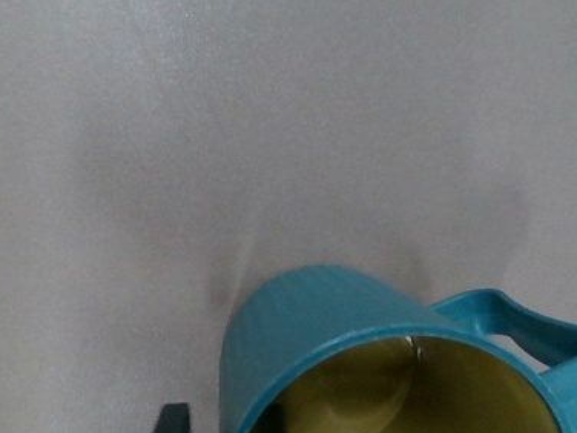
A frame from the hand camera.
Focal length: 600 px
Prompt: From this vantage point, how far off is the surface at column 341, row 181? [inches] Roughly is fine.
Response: Maybe 9 inches.

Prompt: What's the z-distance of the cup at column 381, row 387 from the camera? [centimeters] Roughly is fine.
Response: Maybe 22 centimeters.

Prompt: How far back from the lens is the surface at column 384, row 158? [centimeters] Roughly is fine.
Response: The surface at column 384, row 158 sits about 22 centimeters away.

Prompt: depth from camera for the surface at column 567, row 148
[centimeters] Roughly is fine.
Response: I'd say 23 centimeters.

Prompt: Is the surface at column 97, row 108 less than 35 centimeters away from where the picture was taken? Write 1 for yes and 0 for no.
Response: 1

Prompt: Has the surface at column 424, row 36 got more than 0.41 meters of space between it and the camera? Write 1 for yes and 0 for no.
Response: 0

